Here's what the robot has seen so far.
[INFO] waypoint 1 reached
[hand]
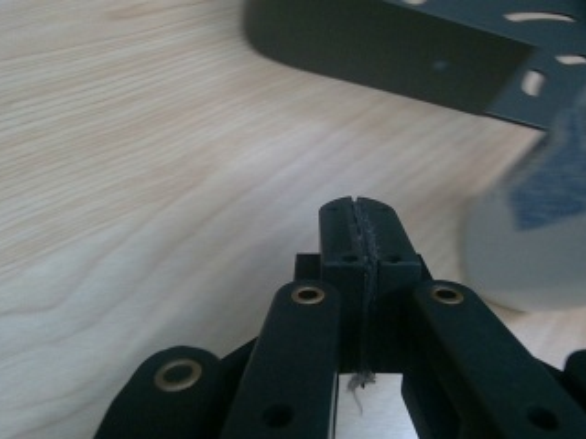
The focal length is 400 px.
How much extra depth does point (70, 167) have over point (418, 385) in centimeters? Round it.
6 cm
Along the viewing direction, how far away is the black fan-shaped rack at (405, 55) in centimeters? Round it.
17 cm
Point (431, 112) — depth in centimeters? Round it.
18 cm
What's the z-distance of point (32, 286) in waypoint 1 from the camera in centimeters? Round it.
12 cm
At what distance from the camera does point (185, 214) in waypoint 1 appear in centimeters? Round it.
14 cm
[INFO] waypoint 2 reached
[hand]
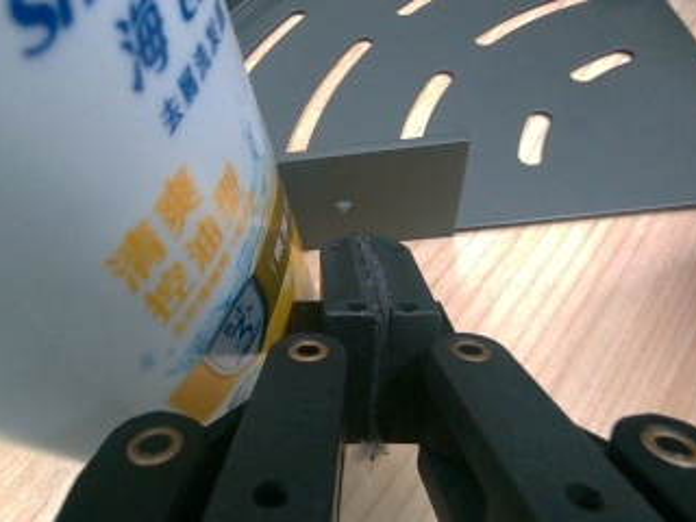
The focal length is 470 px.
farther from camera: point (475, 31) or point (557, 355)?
Point (475, 31)
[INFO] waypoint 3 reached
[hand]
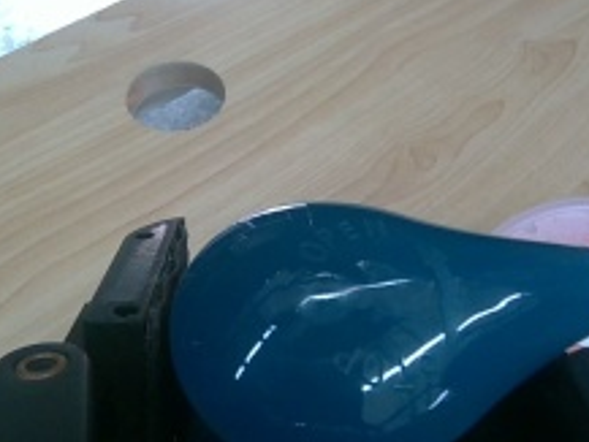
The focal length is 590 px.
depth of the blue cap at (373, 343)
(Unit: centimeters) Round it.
7 cm
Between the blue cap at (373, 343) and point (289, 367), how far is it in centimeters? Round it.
1 cm
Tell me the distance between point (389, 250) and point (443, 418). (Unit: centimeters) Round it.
2 cm
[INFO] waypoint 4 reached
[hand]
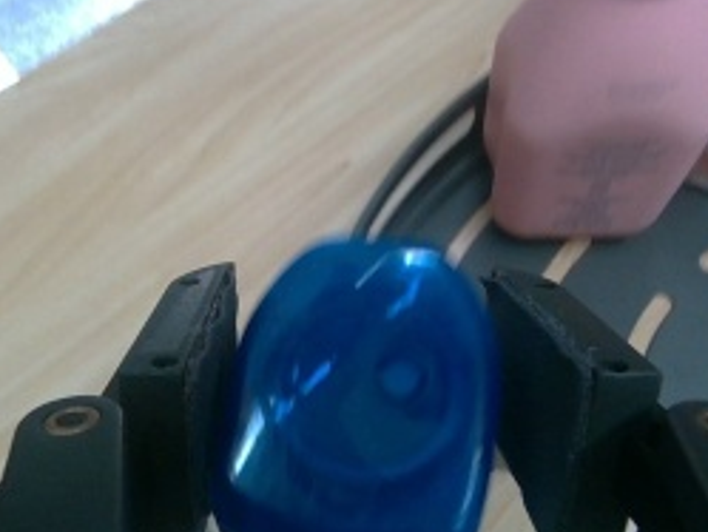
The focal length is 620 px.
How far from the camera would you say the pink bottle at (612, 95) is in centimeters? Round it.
20 cm
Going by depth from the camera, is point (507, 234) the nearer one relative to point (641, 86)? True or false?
False
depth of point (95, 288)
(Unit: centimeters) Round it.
28 cm
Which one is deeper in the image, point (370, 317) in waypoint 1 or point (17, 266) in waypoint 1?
Point (17, 266) in waypoint 1
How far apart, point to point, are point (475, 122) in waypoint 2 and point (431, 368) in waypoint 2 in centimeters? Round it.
12 cm
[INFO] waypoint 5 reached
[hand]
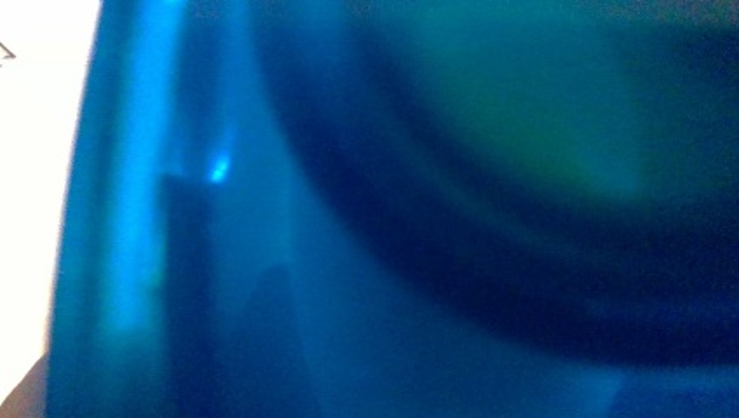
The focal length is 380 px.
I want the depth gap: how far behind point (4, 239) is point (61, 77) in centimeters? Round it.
4 cm
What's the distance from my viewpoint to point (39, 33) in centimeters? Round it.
29 cm
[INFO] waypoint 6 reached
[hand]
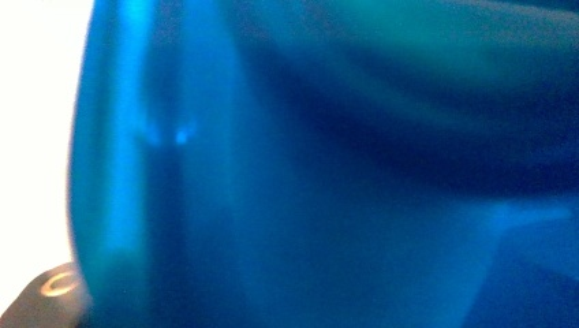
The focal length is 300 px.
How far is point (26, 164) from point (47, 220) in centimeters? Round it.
4 cm
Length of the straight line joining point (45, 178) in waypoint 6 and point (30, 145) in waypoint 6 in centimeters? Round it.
3 cm
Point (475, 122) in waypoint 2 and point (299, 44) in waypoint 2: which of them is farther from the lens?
Point (299, 44) in waypoint 2
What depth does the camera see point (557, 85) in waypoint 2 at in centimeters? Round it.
18 cm
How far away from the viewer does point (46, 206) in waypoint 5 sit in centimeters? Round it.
24 cm
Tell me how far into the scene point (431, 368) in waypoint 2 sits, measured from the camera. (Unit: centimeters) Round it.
7 cm
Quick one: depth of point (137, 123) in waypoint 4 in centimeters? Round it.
33 cm
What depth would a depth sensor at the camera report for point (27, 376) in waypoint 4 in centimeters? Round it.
25 cm
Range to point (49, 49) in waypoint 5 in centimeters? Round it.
29 cm
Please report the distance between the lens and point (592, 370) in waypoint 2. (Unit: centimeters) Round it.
12 cm
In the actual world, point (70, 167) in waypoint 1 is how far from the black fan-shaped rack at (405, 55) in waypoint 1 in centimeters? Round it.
14 cm
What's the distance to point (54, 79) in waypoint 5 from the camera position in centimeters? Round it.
28 cm
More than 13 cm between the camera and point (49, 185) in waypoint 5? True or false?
True
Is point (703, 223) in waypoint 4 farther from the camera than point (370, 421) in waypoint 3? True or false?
True
